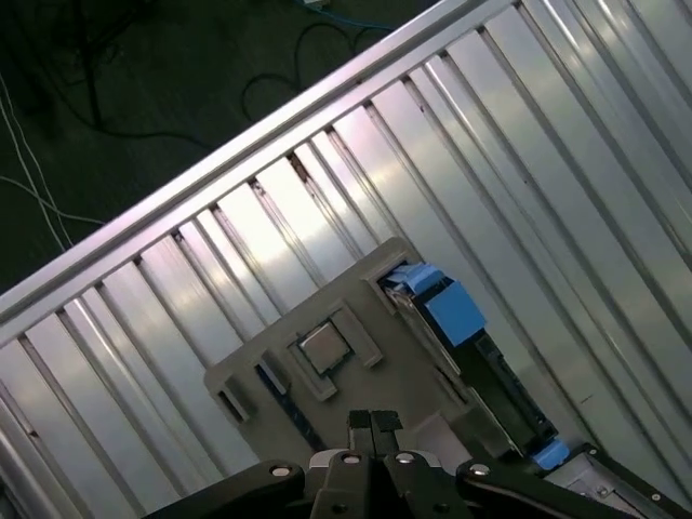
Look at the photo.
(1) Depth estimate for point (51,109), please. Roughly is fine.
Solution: 119 cm
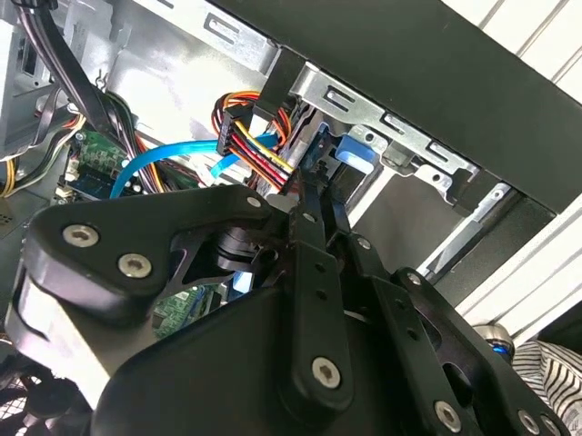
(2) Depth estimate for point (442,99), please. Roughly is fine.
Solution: 13 cm
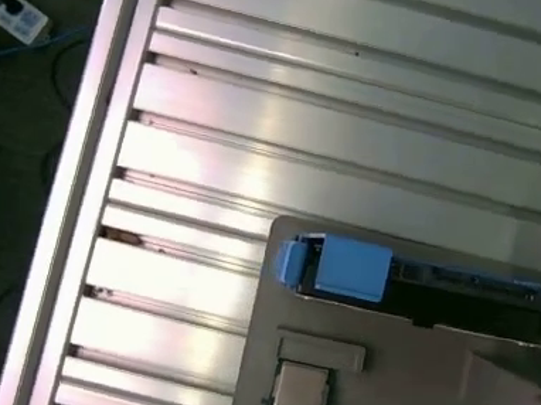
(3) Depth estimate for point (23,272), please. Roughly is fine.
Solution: 125 cm
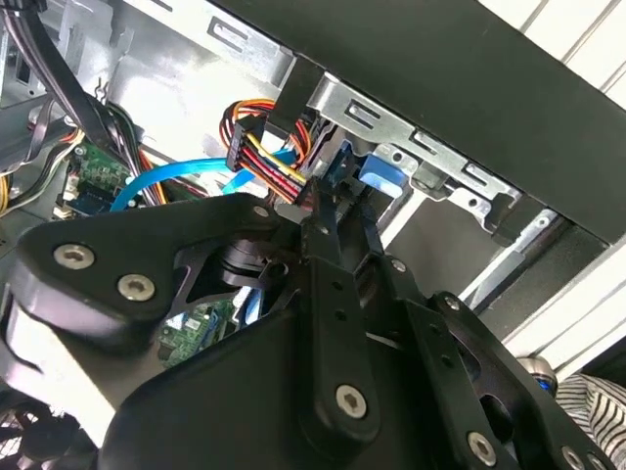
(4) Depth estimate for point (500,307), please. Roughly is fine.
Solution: 16 cm
